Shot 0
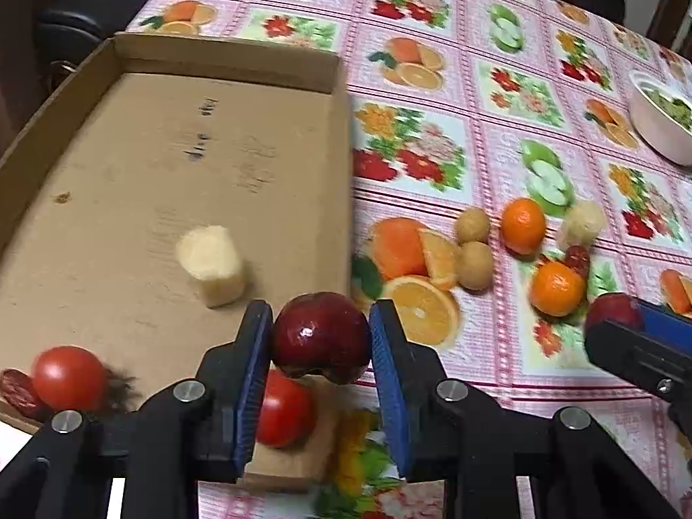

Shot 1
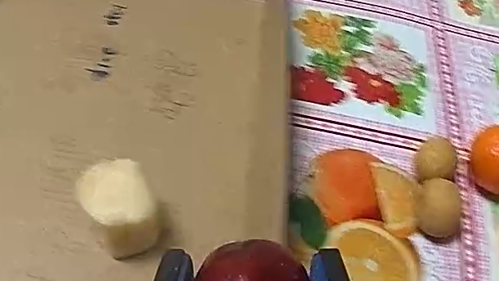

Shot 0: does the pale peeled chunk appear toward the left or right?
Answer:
left
